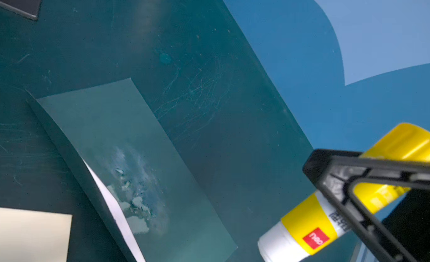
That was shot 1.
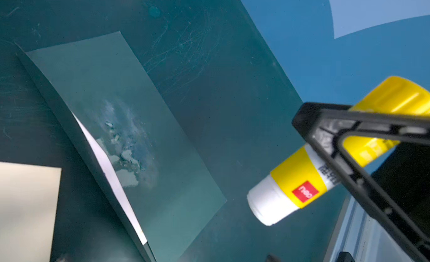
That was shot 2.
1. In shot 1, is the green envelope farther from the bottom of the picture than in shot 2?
No
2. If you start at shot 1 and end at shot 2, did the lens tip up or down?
Down
